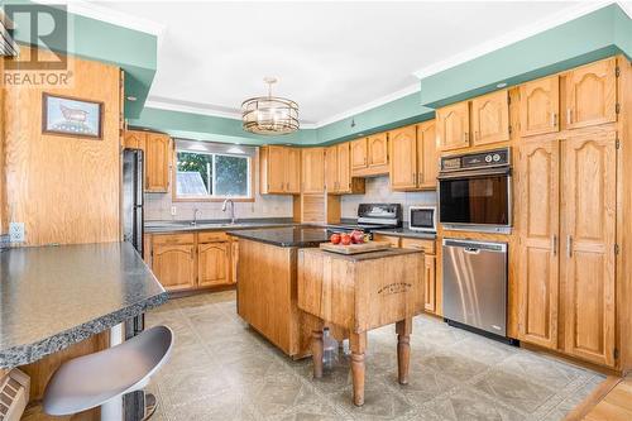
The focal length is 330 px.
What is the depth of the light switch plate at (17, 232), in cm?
203.1
